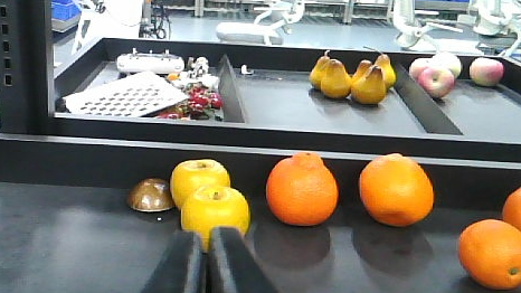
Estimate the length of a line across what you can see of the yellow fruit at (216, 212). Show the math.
Real size: about 8.4 cm
Endpoints: (182, 227), (246, 200)
Apparent size = sqrt((246 - 182)^2 + (227 - 200)^2) = 69 px
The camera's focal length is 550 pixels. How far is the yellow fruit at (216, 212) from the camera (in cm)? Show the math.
Distance = focal length * real size / apparent size = 550 * 8.4 / 69 = 67.0 cm
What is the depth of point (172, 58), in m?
1.406
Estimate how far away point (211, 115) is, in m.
1.170
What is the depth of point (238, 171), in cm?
80.8
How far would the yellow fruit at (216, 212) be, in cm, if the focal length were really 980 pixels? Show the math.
Distance = focal length * real size / apparent size = 980 * 8.4 / 69 = 119.3 cm
